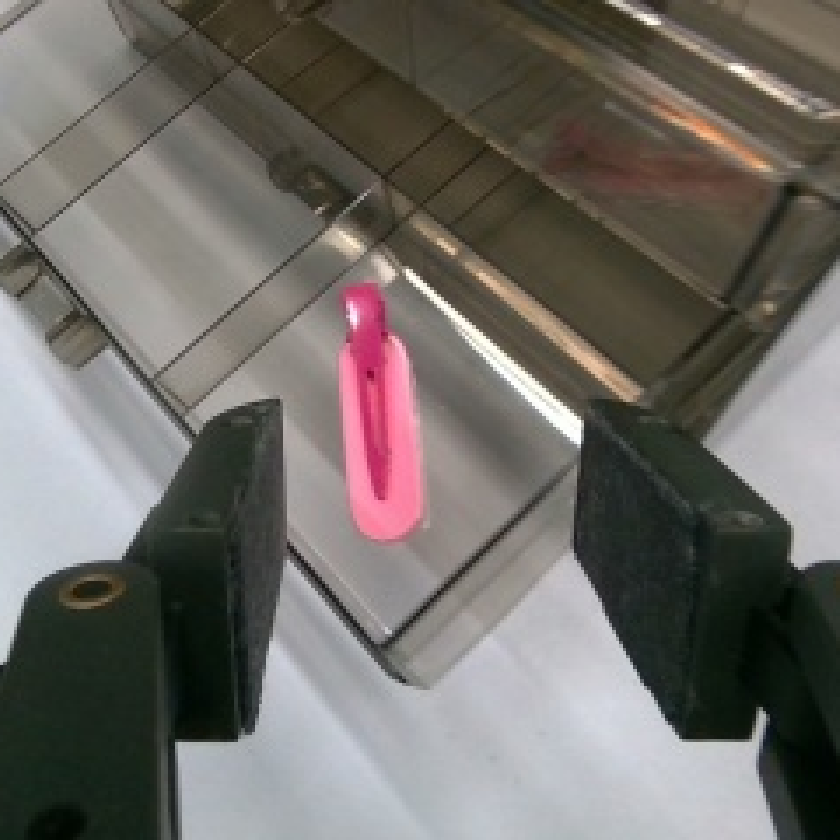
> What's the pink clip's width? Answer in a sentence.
Width-wise, the pink clip comes in at 1.4 centimetres.
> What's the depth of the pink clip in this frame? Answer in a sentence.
The pink clip lies at roughly 15.4 centimetres from the camera.
